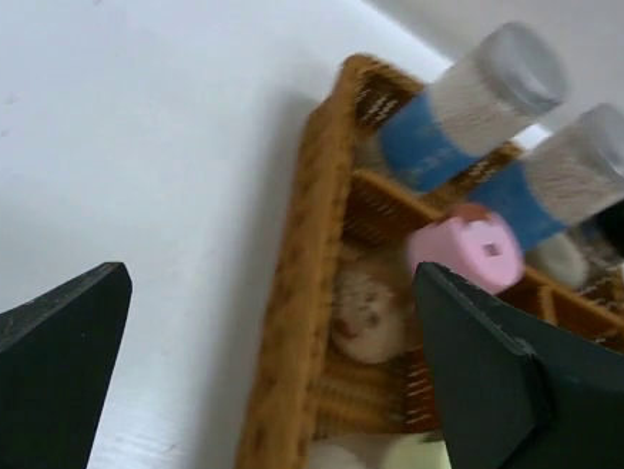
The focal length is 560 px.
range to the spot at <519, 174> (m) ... 0.37
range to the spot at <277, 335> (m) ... 0.30
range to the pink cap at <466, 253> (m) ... 0.27
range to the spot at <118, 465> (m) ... 0.25
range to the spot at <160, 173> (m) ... 0.33
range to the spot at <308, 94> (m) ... 0.45
